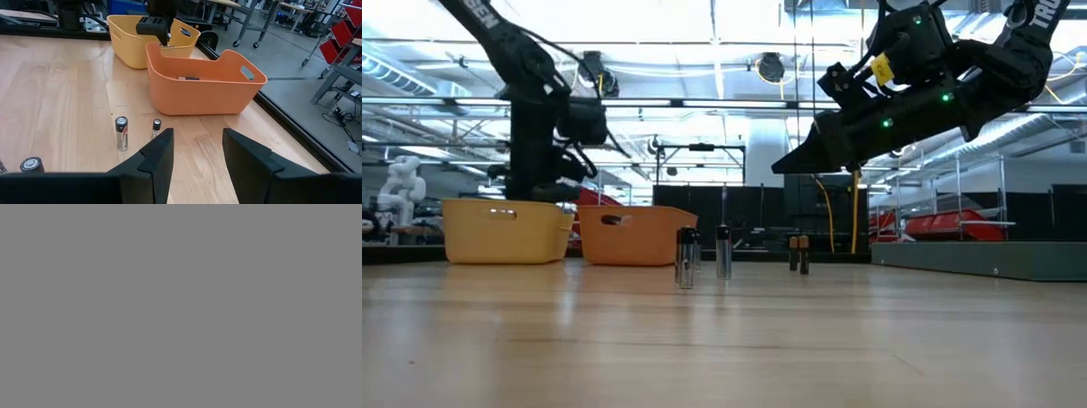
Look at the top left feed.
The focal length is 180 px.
1. The orange bin at <203, 82> closer than 10in to the fingertips?
yes
